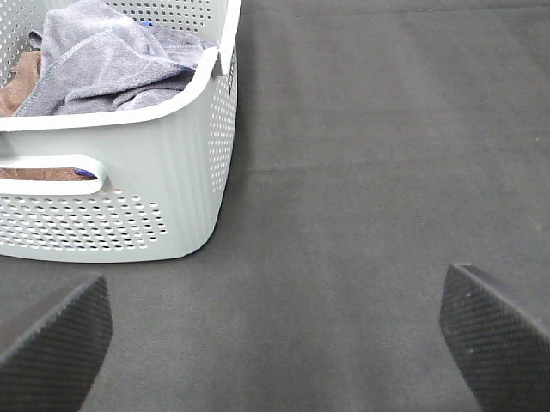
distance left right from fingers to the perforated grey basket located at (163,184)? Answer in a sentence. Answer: For the fingers to line up with the perforated grey basket located at (163,184), the hand should shift 7.6 cm left.
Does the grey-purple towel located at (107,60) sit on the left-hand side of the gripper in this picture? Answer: yes
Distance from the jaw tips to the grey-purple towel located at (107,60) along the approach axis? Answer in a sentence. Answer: To be level with the grey-purple towel located at (107,60), the gripper must still advance 35.8 cm.
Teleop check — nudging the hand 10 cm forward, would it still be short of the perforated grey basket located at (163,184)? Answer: yes
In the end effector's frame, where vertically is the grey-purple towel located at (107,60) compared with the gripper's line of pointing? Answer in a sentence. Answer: The gripper-frame vertical offset from the gripper line to the grey-purple towel located at (107,60) comes out to 3.9 cm up.
